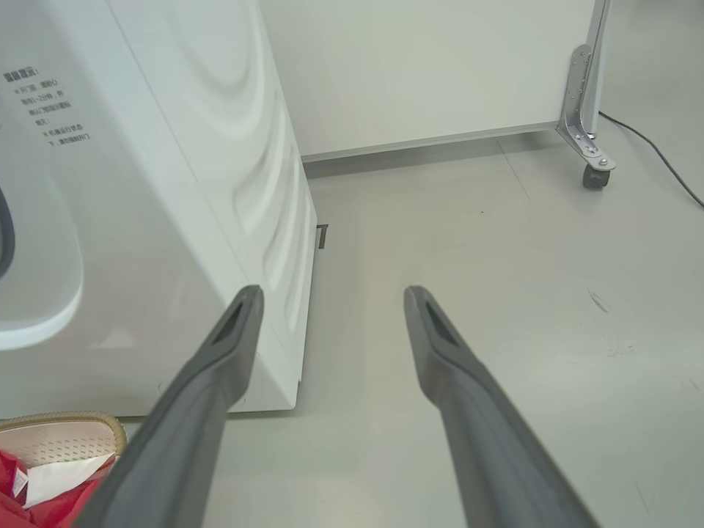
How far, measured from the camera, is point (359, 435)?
1.474 ft

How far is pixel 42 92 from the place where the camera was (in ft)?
0.570

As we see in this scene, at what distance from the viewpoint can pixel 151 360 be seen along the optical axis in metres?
0.363

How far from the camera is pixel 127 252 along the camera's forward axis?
0.255m

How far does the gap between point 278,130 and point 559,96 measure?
59.6 centimetres

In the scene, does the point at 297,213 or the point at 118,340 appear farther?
the point at 297,213

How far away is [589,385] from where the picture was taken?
1.513 feet

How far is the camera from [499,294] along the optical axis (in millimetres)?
578

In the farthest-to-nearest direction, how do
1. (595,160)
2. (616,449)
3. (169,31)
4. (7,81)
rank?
(595,160), (616,449), (169,31), (7,81)

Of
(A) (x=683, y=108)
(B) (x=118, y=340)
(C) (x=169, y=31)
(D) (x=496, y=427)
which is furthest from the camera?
(A) (x=683, y=108)

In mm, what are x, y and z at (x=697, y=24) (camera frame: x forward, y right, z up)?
(1268, 1209, 836)

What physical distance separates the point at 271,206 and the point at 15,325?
308mm

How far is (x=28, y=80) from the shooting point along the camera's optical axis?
169mm

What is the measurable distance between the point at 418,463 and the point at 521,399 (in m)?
0.150

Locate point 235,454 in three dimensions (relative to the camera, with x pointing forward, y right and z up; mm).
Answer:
(447, -148, -243)

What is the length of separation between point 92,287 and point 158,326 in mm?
67

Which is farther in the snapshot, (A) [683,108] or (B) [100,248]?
(A) [683,108]

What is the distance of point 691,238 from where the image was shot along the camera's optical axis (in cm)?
60.3

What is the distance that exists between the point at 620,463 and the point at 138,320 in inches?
20.18

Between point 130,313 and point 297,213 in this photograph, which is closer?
point 130,313

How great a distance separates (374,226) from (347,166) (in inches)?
10.24

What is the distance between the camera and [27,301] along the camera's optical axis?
32.1 cm

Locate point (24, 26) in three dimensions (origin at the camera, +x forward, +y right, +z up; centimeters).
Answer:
(15.2, -15.8, 11.5)
